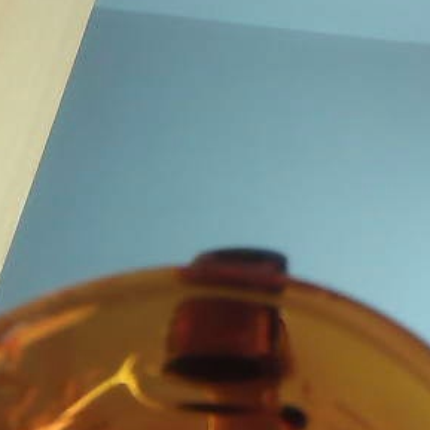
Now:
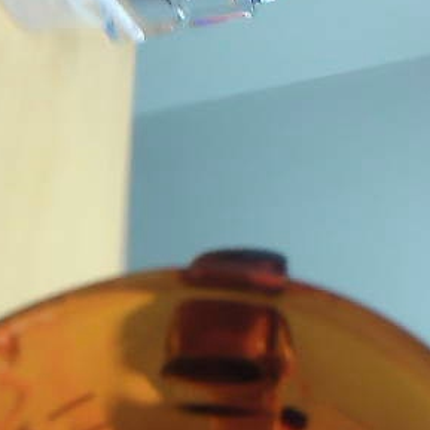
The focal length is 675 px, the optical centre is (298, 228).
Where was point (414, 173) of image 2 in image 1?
[354, 151]
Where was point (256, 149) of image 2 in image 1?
[208, 80]
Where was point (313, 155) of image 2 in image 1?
[262, 104]
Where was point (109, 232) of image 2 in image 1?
[41, 118]
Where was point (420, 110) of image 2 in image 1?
[377, 93]
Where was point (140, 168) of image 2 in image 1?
[84, 62]
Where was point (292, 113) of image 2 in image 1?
[254, 56]
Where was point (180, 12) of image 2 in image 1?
out of view
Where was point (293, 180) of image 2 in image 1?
[236, 123]
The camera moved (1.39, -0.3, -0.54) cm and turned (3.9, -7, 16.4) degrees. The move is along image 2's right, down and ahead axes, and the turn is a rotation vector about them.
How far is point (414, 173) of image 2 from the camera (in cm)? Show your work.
Match in image 1: (354, 151)
Lens distortion: small
Corrected for the turn = (354, 151) rotated by (-3.9, 7, -16.4) degrees = (419, 171)
Shift in x = 419 − 414 = 5 px, too small to triangulate
Estimated depth ≈ 228.4 cm
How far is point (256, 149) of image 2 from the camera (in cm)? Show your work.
Match in image 1: (208, 80)
Lens distortion: small
Corrected for the turn = (208, 80) rotated by (-3.9, 7, -16.4) degrees = (260, 147)
Shift in x = 260 − 256 = 4 px, too small to triangulate
Estimated depth ≈ 248.2 cm
